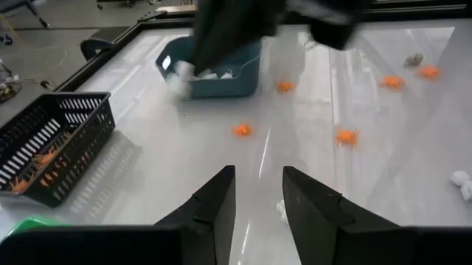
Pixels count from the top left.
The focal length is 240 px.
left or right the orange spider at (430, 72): right
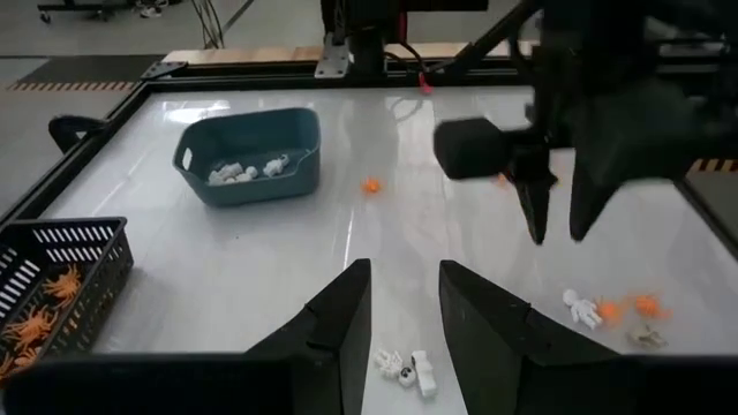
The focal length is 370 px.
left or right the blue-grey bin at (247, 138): left
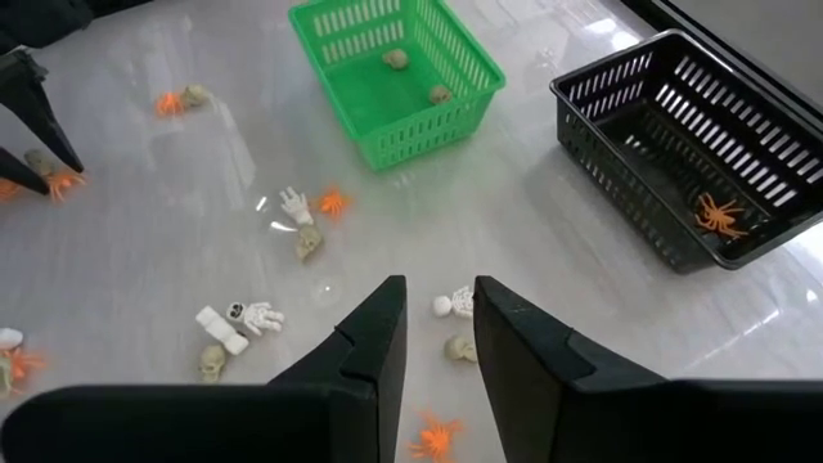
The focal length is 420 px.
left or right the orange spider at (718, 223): right
